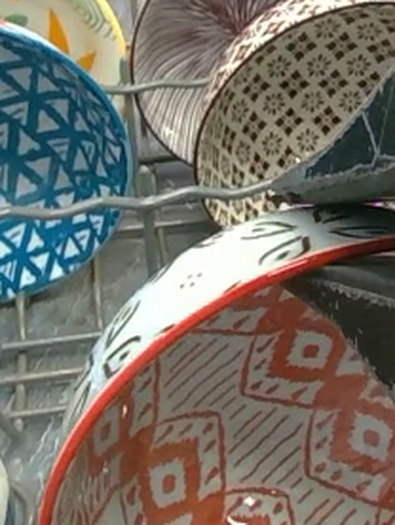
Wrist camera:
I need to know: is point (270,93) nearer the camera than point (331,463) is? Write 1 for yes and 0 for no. 0
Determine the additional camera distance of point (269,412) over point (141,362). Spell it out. six centimetres
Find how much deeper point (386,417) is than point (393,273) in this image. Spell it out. nine centimetres
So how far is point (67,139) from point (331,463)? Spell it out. seventeen centimetres
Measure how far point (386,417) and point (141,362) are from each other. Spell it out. nine centimetres
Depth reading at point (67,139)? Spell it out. twenty-nine centimetres
